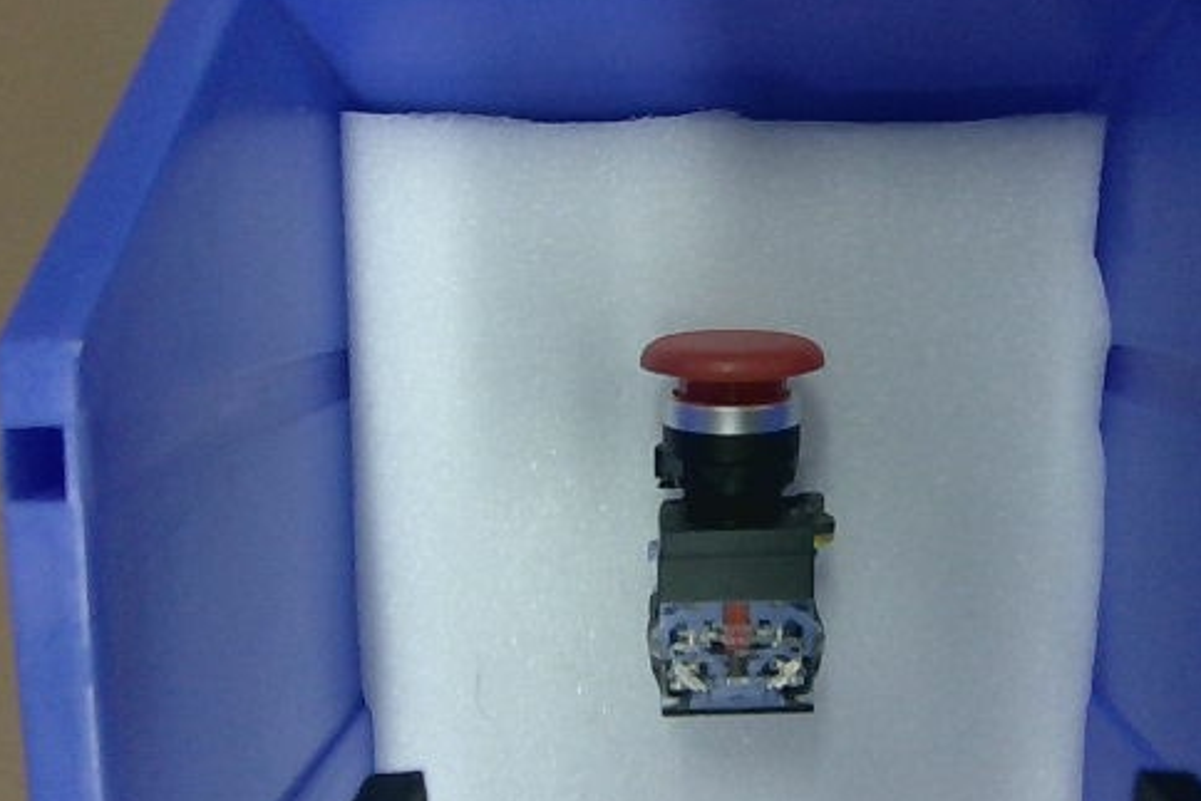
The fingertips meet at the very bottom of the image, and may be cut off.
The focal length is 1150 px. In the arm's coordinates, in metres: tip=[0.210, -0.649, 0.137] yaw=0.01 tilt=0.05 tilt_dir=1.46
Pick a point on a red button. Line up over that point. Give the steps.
Red button: at (730, 365)
Spot straight below the gripper: (762, 632)
Offset right in the image ~ -0.005 m
Offset up in the image ~ 0.056 m
Image right, in the arm's axes = (cos(yaw), sin(yaw)) = (cos(0.01), sin(0.01)) = (1.000, 0.010)
Image up, in the arm's axes = (-sin(yaw), cos(yaw)) = (-0.010, 1.000)
Move = offset right * image right + offset up * image up = -0.005 * (1.000, 0.010) + 0.056 * (-0.010, 1.000) = (-0.006, 0.056) m
Target = tip + move = (0.210, -0.649) + (-0.006, 0.056) = (0.204, -0.593) m
Distance to move = sqrt((-0.006)**2 + 0.056**2) = 0.056 m
Already lined up (within 0.02 m)? 0.056 >= 0.02, so no
